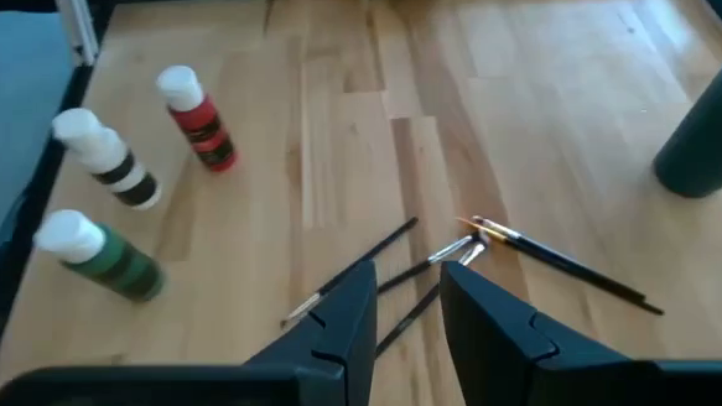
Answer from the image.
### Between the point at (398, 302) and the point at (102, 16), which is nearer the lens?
point at (398, 302)

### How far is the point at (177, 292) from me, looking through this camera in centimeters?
32

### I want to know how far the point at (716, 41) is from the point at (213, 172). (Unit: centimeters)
57

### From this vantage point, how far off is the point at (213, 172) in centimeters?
38

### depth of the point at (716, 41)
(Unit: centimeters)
44

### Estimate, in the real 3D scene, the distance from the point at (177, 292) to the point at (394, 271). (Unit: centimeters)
17

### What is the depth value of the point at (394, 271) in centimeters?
32

